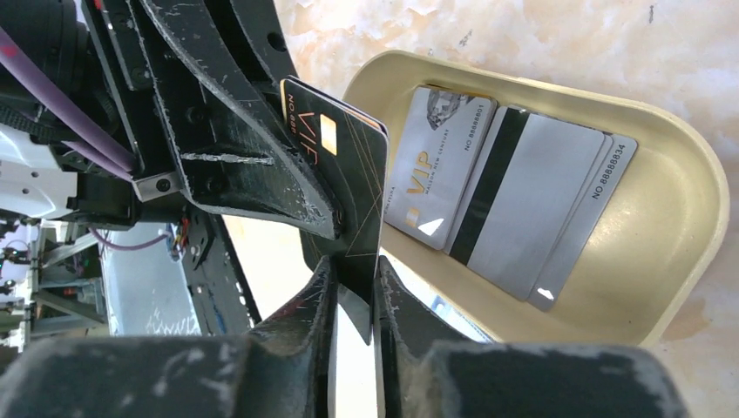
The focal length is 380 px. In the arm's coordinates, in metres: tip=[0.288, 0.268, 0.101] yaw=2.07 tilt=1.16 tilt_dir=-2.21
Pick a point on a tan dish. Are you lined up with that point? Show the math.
Tan dish: at (650, 250)
Going straight down, the gripper lands at: (464, 261)
Gap right in the picture ≈ 0.084 m
Gap up in the picture ≈ 0.006 m
Picture right, in the arm's axes = (cos(yaw), sin(yaw)) = (cos(2.07), sin(2.07)) = (-0.479, 0.878)
Picture up, in the arm's axes = (-sin(yaw), cos(yaw)) = (-0.878, -0.479)
Move = gap right × picture right + gap up × picture up = 0.084 × (-0.479, 0.878) + 0.006 × (-0.878, -0.479) = (-0.046, 0.071) m
New position = tip + move = (0.288, 0.268) + (-0.046, 0.071) = (0.242, 0.339) m
Length of the move = √((-0.046)² + 0.071²) = 0.085 m
Lined up (within 0.02 m)? 0.085 ≥ 0.02, so no
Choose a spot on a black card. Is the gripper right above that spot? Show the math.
Black card: at (340, 135)
Going straight down, the gripper lands at: (464, 261)
Gap right in the picture ≈ 0.024 m (measured parallel to the ground, though from here the point appears left of the landing spot)
Gap up in the picture ≈ 0.039 m
Picture right, in the arm's axes = (cos(yaw), sin(yaw)) = (cos(2.07), sin(2.07)) = (-0.479, 0.878)
Picture up, in the arm's axes = (-sin(yaw), cos(yaw)) = (-0.878, -0.479)
Move = gap right × picture right + gap up × picture up = 0.024 × (-0.479, 0.878) + 0.039 × (-0.878, -0.479) = (-0.046, 0.002) m
New position = tip + move = (0.288, 0.268) + (-0.046, 0.002) = (0.242, 0.270) m
Length of the move = √((-0.046)² + 0.002²) = 0.046 m
Lined up (within 0.02 m)? 0.046 ≥ 0.02, so no
